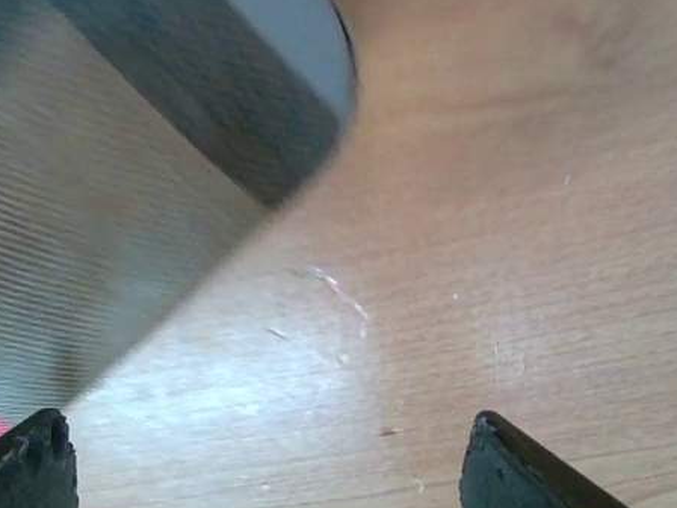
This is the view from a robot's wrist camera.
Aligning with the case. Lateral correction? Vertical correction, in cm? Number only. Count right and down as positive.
-4.9, -2.1

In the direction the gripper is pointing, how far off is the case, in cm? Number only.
4.1

